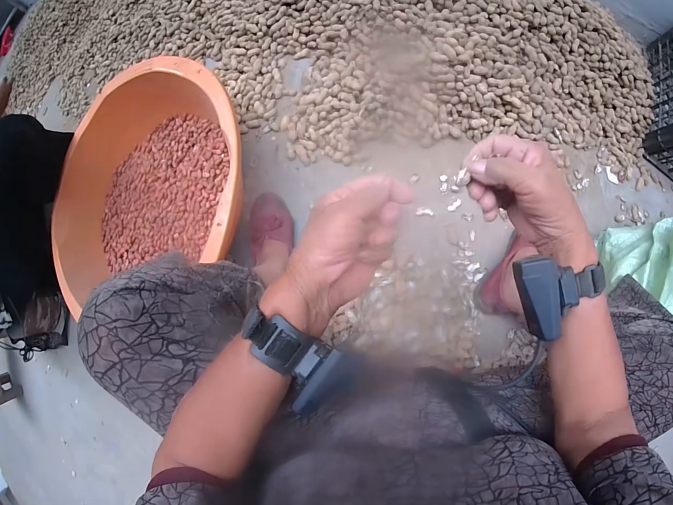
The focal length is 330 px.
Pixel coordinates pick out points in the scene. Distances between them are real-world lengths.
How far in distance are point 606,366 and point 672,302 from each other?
0.923 feet

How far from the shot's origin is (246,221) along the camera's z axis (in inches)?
24.51

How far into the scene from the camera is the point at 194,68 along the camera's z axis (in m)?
0.462

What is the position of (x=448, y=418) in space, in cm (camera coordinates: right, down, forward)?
(9.7, 15.3, 26.3)

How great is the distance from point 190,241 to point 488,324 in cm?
60.1

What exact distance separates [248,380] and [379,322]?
1.290ft

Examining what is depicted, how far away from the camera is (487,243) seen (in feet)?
1.931

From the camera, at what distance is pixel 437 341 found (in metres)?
0.560

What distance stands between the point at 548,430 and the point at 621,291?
0.928ft

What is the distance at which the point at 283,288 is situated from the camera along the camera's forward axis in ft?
0.759

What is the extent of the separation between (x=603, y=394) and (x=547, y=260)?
0.476 ft

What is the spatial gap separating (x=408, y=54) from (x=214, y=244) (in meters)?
0.495

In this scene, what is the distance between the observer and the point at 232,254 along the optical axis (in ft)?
2.097

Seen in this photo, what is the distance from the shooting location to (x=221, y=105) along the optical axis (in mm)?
450

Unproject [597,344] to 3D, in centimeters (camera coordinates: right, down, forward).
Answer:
(22.5, 7.9, 21.4)

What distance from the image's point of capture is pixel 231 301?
0.350 m

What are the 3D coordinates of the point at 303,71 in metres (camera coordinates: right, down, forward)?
(-0.091, -0.385, 0.634)

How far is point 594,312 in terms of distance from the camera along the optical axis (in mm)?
217
